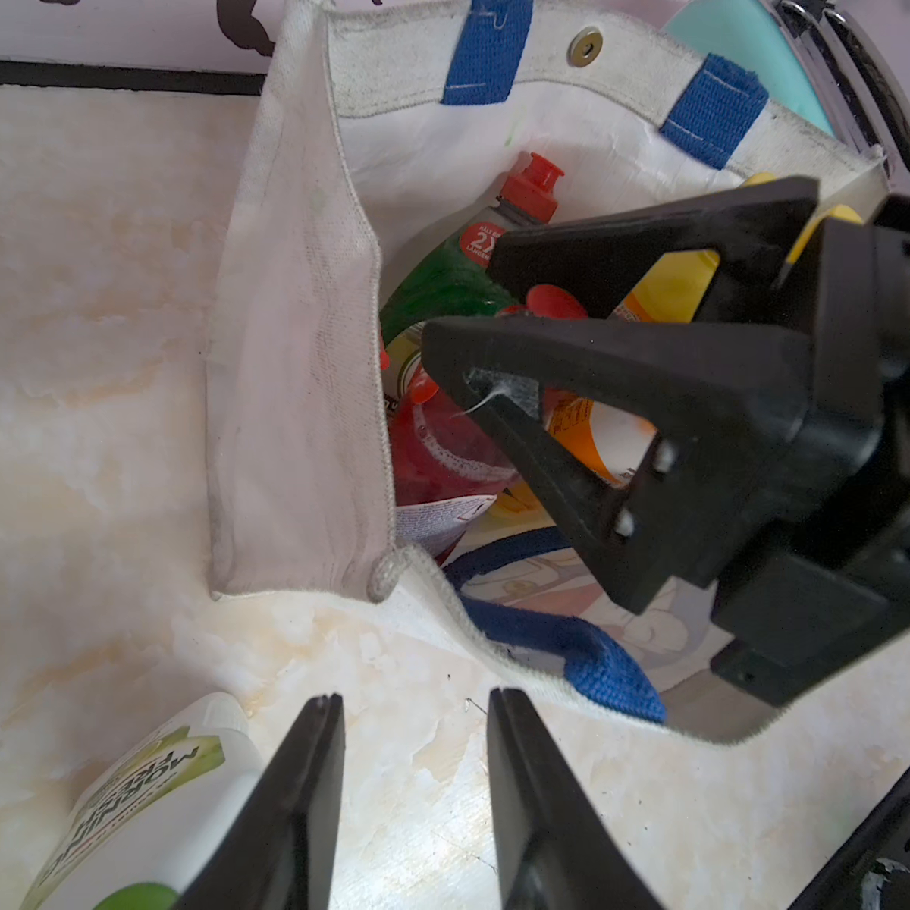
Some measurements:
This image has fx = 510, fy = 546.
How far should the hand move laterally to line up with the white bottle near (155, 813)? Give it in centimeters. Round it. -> left: 8
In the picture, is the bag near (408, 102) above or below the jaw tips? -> Above.
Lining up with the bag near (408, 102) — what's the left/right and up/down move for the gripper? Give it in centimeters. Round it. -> left: 0, then up: 10
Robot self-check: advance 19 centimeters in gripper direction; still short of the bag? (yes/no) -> No.
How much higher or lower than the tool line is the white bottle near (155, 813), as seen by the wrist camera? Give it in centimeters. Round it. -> down: 9
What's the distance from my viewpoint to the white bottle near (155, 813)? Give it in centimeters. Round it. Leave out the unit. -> 16
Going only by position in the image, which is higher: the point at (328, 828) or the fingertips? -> The fingertips.
